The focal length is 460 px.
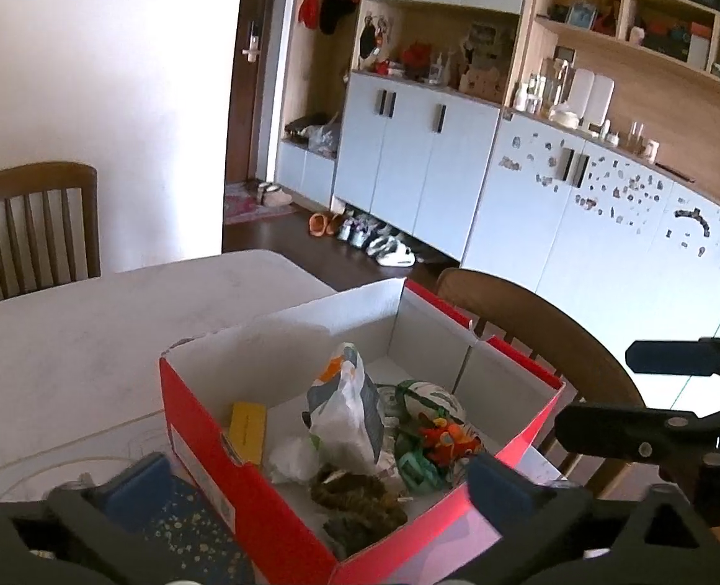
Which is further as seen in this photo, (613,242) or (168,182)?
(613,242)

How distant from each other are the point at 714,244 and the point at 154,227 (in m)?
1.985

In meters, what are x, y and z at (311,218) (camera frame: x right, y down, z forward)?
(-0.294, -0.453, 2.804)

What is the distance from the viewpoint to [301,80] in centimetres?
302.3

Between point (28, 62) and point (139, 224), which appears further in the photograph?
point (139, 224)

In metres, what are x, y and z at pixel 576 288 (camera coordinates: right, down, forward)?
(0.948, -0.036, 1.877)

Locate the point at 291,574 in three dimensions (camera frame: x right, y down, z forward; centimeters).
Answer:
(-4.1, 17.6, 25.1)

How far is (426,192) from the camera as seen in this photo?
2.367 metres

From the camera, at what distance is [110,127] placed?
108.3cm

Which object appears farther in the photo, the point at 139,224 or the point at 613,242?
the point at 613,242

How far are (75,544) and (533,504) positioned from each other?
0.098 meters

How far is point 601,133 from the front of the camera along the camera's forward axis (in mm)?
1859

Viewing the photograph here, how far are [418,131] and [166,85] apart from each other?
1449 mm

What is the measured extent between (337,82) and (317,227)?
1.099 m

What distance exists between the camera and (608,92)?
1795mm

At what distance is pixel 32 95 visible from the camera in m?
0.880

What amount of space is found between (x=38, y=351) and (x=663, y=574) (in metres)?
0.572

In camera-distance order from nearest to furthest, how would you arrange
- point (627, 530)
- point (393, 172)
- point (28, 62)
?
point (627, 530) < point (28, 62) < point (393, 172)

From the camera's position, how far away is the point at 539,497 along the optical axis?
0.313 feet

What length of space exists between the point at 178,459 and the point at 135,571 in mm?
347

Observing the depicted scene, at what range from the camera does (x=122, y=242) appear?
4.171 ft

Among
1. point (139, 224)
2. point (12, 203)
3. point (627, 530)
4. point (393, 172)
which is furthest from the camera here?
point (393, 172)

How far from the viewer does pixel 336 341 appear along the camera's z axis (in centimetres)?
46.5
